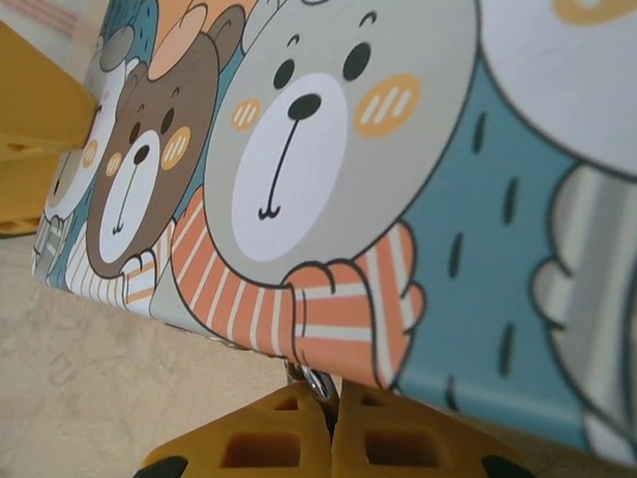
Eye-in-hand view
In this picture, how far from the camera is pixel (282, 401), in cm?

8

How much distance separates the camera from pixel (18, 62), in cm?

11

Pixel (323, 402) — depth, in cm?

8

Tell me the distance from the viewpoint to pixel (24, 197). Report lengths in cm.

16

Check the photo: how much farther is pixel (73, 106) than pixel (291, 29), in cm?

6

